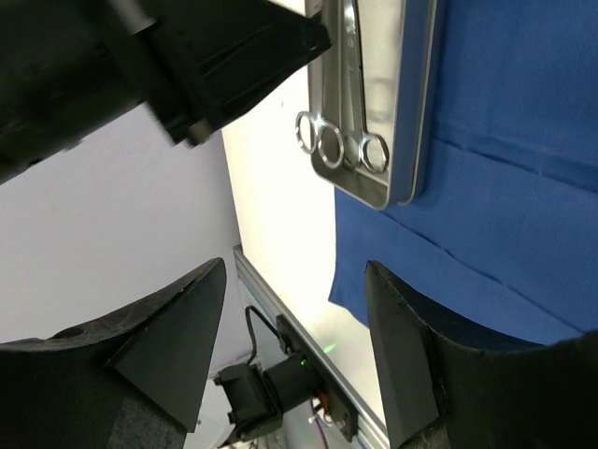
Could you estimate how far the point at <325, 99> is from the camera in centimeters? About 26.9 cm.
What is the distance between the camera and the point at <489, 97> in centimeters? 17.3 cm.
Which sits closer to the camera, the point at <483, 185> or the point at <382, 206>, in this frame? The point at <483, 185> is the nearer one.
